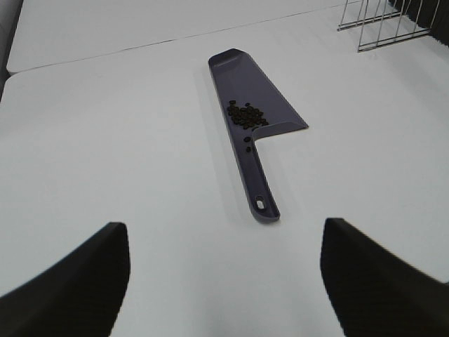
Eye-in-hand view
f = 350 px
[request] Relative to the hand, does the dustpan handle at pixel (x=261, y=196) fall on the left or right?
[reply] right
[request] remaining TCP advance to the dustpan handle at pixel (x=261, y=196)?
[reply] 26.3 cm
